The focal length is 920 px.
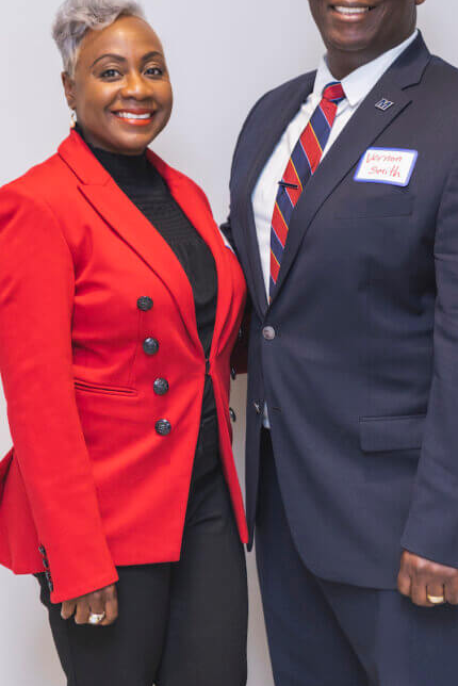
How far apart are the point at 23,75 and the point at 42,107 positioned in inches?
3.5

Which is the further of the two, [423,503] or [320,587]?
[320,587]

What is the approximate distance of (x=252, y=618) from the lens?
8.09 ft

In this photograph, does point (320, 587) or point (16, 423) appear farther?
point (320, 587)

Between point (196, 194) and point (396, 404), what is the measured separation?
0.60 metres

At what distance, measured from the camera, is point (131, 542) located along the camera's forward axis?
1.66 metres

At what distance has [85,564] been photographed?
1588 millimetres

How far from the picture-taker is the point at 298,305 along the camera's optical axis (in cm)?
167

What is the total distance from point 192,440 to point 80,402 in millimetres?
213

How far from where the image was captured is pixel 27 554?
1701 millimetres

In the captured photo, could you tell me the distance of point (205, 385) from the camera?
173 centimetres

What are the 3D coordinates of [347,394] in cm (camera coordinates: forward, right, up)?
(165, 21, -9)

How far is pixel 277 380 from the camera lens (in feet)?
5.62

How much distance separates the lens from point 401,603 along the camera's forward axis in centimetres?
165

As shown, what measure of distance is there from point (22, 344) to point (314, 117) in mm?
704

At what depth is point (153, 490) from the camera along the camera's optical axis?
1668mm

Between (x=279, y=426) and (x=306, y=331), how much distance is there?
0.62 feet

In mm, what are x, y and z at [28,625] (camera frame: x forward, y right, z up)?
(2473, -521, -733)

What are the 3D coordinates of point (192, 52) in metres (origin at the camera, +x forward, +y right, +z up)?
(2.21, -0.09, 0.71)

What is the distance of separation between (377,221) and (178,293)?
14.6 inches
